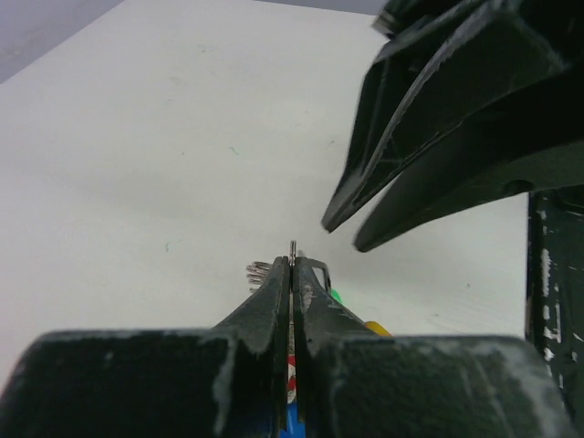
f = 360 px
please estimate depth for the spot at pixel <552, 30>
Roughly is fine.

7 centimetres

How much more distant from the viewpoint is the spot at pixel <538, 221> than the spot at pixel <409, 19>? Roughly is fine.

19 centimetres

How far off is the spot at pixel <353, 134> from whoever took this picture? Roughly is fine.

17 centimetres

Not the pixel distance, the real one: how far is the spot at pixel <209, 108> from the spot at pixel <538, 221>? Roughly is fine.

39 centimetres

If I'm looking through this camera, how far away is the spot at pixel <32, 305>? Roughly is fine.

30 centimetres

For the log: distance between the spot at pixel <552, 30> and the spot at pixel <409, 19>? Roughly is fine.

8 centimetres

